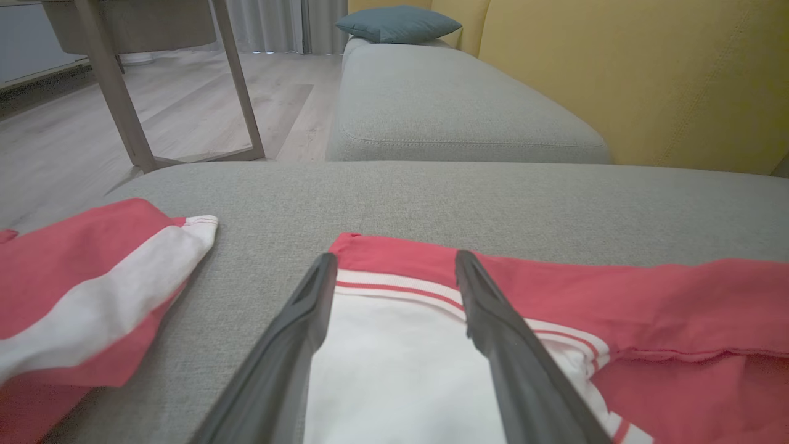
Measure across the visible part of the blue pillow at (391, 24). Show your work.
Real span ≈ 65.4 cm
Edges: (335, 24), (461, 24)
Apparent span = 461 - 335 = 126 px
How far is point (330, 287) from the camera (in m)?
0.092
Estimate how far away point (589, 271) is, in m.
0.195
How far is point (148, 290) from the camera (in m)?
0.165
